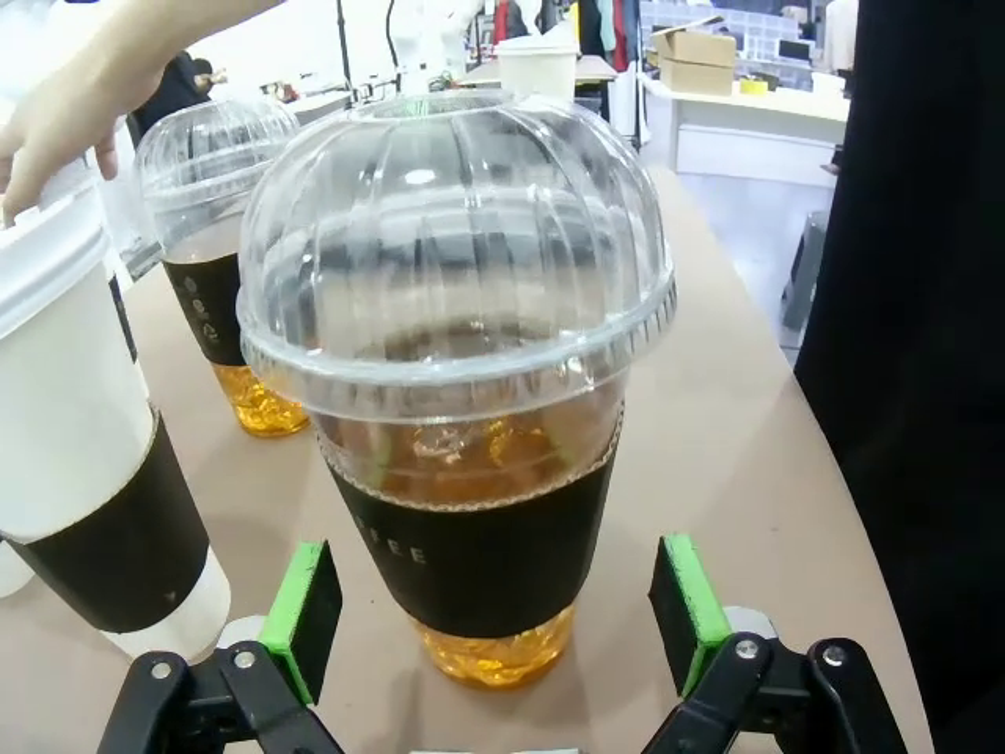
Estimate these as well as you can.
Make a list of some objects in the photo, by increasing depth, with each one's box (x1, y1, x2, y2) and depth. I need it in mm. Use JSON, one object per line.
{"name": "clear plastic cup", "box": [237, 93, 675, 686], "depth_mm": 83}
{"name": "white paper cup", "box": [0, 188, 229, 657], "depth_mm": 127}
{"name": "clear plastic cup", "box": [0, 188, 229, 657], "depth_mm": 137}
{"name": "clear plastic cup", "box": [137, 97, 308, 437], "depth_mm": 206}
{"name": "cardboard box", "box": [652, 16, 736, 96], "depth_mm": 1347}

